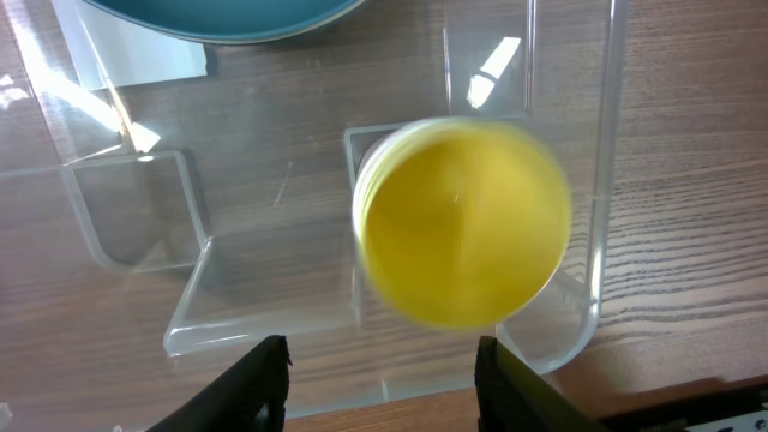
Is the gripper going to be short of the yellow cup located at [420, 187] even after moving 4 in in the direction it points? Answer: No.
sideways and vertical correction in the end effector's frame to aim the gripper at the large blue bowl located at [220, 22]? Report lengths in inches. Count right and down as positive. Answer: -2.9, -2.9
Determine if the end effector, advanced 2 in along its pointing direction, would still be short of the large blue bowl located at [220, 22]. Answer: Yes.
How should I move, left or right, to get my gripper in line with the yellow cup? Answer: right
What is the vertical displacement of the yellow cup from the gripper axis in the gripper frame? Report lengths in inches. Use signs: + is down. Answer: -0.8
